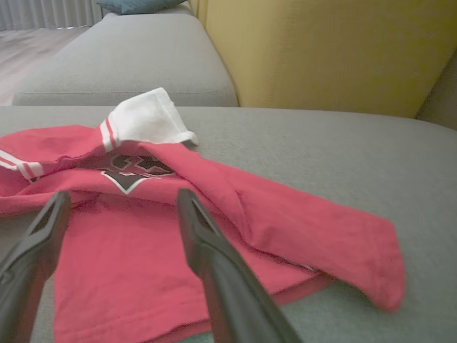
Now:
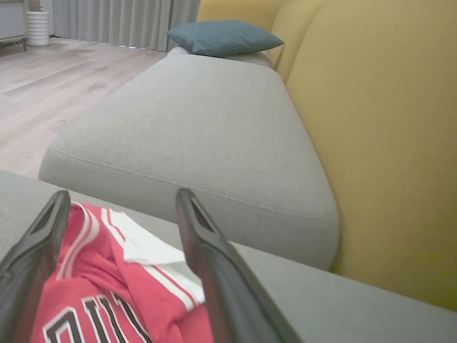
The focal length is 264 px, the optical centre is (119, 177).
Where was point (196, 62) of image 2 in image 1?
[125, 19]
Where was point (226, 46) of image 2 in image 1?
[149, 3]
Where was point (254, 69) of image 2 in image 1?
[176, 17]
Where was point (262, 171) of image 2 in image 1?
[176, 71]
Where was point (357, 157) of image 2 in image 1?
[240, 48]
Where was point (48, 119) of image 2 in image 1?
[5, 101]
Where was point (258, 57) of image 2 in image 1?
[180, 9]
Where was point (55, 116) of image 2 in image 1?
[11, 97]
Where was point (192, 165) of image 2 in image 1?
[126, 77]
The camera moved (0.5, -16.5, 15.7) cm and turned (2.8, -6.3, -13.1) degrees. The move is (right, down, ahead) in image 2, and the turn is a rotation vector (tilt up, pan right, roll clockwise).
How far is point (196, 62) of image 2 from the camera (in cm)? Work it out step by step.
Match in image 1: (125, 19)
Lens distortion: small
Without the rotation = (125, 19) rotated by (-2.8, 6.3, 13.1) degrees = (187, 42)
Shift in y = 42 - 62 = -20 px
Pixels from centre = 42 - 177 = -135 px
Depth = (focal length * move down - pixels from centre * move ahead) / shift = (264 * (-16.5) - (-135) * 15.7) / (-20) = (-4356 - (-2119.5)) / (-20) = -2236.5 / (-20) = 111.8 cm
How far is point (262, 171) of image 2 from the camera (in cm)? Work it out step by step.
Match in image 1: (176, 71)
Lens distortion: small
Without the rotation = (176, 71) rotated by (-2.8, 6.3, 13.1) degrees = (228, 101)
Shift in y = 101 - 171 = -70 px
Pixels from centre = 101 - 177 = -76 px
Depth = (focal length * move down - pixels from centre * move ahead) / shift = (264 * (-16.5) - (-76) * 15.7) / (-70) = (-4356 - (-1193.2)) / (-70) = -3162.8 / (-70) = 45.2 cm
